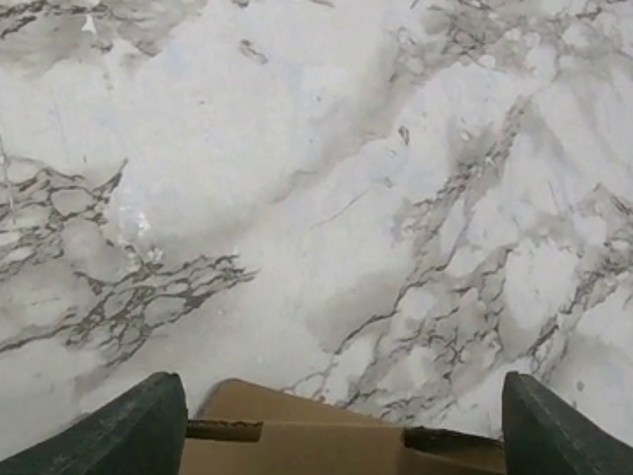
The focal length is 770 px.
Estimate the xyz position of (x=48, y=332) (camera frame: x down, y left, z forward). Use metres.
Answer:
(0.028, 0.077, 0.228)

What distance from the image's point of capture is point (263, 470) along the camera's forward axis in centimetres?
15.1

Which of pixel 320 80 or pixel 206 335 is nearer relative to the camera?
pixel 206 335

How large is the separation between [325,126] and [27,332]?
139 millimetres

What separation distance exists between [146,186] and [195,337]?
0.052 metres

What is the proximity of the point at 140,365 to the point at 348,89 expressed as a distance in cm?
14.3

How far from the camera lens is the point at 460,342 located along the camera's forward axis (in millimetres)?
337

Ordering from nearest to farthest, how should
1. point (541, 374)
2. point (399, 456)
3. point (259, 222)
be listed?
point (399, 456) < point (259, 222) < point (541, 374)

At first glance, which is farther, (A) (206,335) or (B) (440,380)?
(B) (440,380)

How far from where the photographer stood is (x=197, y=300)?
0.853 ft

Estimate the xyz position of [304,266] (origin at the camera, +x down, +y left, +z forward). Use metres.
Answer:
(0.011, 0.004, 0.290)

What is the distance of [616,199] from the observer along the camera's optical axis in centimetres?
44.0

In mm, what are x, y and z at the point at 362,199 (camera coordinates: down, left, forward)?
(-15, -19, 314)

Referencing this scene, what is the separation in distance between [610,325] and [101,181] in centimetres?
29.5

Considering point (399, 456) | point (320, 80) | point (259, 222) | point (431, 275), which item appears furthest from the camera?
point (431, 275)

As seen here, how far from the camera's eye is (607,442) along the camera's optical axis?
0.101 meters

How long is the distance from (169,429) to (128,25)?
0.165 meters

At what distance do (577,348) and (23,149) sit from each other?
0.286 m

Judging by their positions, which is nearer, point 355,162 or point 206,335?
point 206,335

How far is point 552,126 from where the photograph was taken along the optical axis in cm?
41.0

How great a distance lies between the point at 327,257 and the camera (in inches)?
11.72

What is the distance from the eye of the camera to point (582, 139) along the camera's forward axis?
42.7 centimetres

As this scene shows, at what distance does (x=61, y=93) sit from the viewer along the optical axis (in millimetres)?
244
